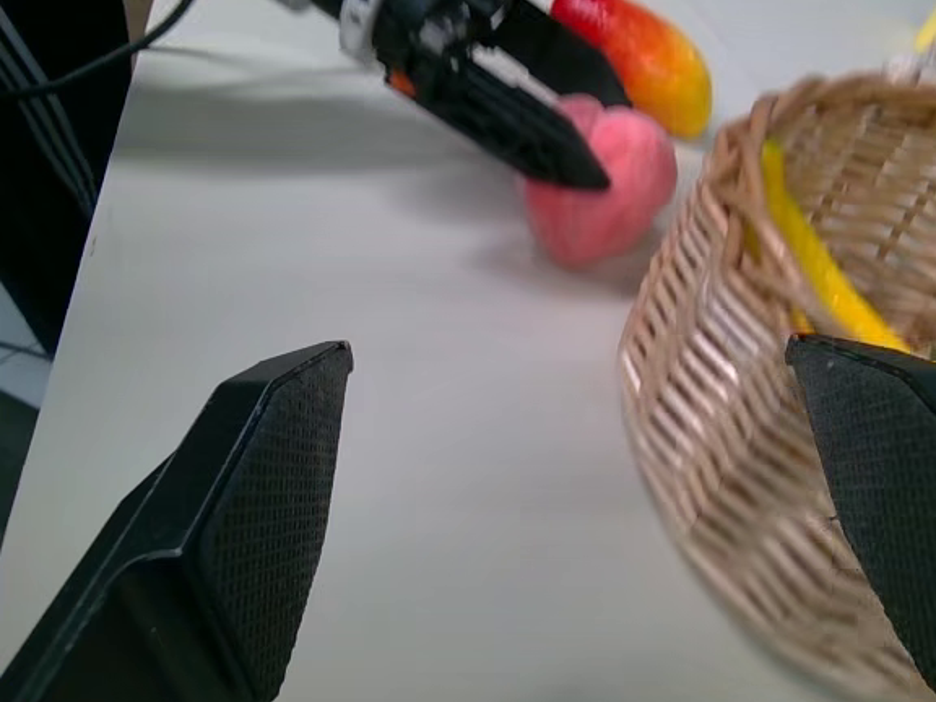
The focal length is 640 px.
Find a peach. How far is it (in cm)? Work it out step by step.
Location: (618, 177)
Edges: (564, 267), (632, 111)
Span in pixels = √((632 - 564)² + (267 - 111)²) = 170 px
Actual span ≈ 7.0 cm
Distance = focal length × actual span / span in pixels = 640 × 7.0 / 170 = 26.4 cm
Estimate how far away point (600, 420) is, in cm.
23.6
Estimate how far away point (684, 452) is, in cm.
19.7
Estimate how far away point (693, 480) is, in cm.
19.3
